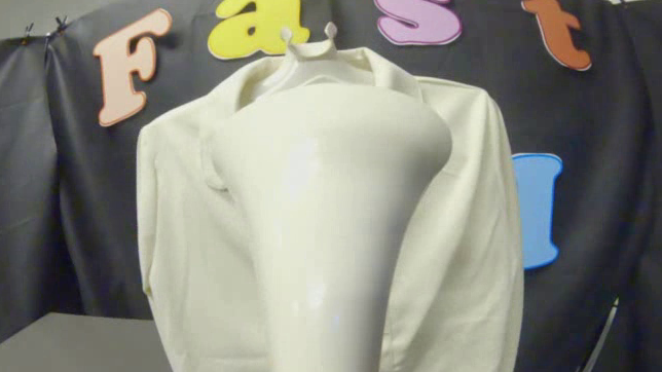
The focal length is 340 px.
- What is the distance between the camera and pixel column 130, row 250? Use inches. Reply in plain English.
- In this image, the depth of pixel column 130, row 250 is roughly 29.5 in.
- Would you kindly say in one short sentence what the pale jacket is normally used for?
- It is normally worn over the upper body as clothing.
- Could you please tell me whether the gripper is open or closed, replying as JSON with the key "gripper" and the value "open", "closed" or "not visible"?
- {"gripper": "not visible"}
- please estimate depth for pixel column 554, row 225
Use inches. Reply in plain English.
- In this image, the depth of pixel column 554, row 225 is roughly 25.9 in.
- Along the viewing direction, how far away is the garment steamer located at column 328, row 263? Use inches. Reply in plain English.
- The estimated depth of the garment steamer located at column 328, row 263 from the camera is 3.6 in.
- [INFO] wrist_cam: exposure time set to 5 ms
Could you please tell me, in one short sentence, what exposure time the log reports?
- The log reports an exposure time of 5 ms.
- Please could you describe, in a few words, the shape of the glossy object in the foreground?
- Wide, rounded top tapering downward
- From where this photo was taken, how far away is pixel column 403, row 58? Use inches. Reply in plain English.
- The distance between the camera and pixel column 403, row 58 comes out to 25.5 in.
